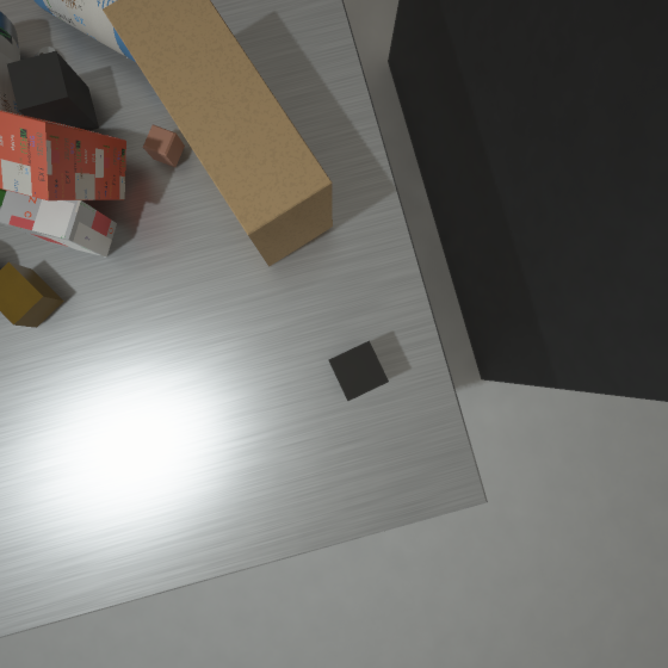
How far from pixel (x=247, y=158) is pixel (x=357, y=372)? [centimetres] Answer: about 16.5 centimetres
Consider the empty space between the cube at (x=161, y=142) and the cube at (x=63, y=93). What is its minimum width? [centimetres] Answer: about 5.6 centimetres
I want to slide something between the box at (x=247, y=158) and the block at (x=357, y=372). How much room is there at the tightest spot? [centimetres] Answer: about 9.4 centimetres
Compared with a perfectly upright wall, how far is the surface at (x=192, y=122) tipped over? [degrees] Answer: about 90°
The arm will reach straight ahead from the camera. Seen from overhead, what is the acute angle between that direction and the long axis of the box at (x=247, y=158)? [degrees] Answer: about 35°
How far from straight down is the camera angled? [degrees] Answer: about 4°
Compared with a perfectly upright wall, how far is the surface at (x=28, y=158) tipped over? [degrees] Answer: about 65°
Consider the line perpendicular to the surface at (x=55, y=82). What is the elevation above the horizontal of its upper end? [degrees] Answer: about 90°
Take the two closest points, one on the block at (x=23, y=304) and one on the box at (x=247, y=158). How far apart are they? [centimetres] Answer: about 16.2 centimetres
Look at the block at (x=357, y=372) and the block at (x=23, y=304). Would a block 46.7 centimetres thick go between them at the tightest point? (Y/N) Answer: N
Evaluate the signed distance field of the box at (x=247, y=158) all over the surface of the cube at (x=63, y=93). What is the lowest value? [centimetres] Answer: about 5.7 centimetres
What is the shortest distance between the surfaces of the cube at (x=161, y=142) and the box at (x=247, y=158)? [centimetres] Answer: about 0.4 centimetres
